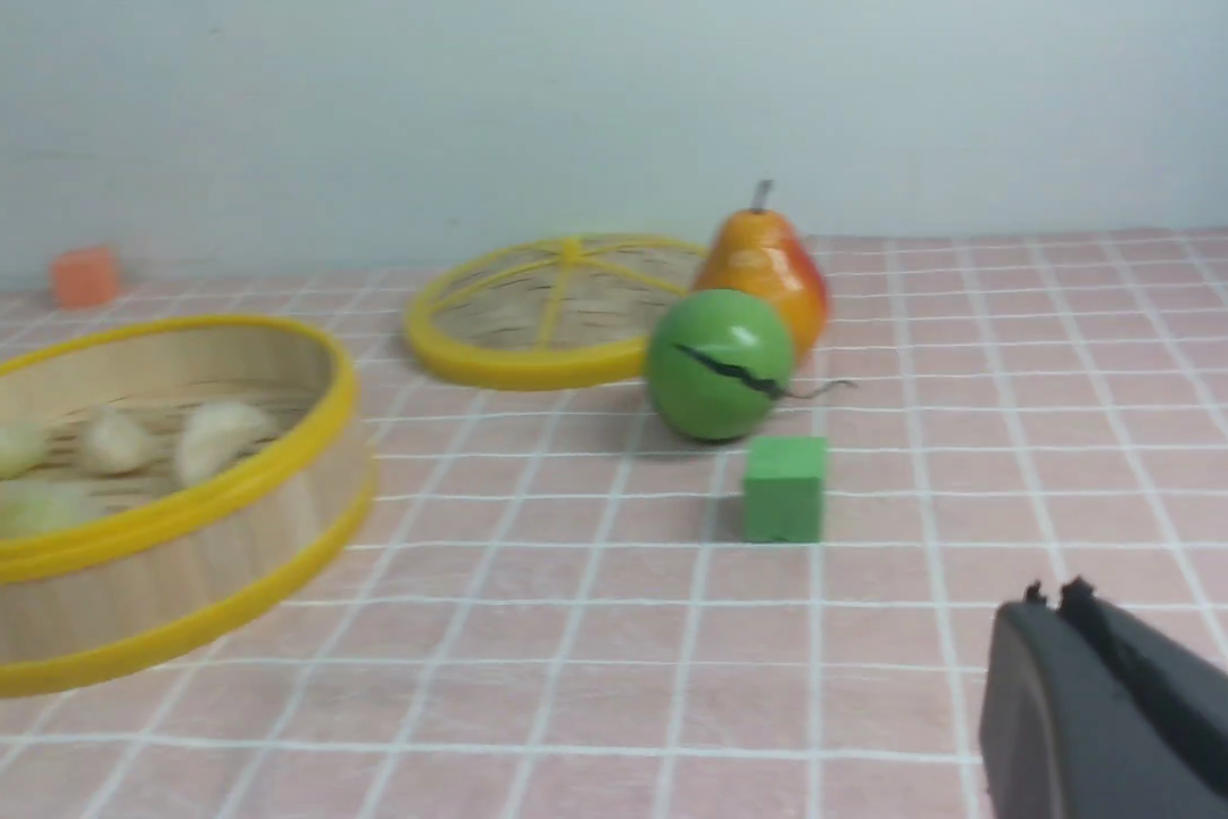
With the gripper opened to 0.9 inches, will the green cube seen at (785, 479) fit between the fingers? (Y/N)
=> N
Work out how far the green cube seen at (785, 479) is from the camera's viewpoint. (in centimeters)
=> 43.9 centimeters, roughly.
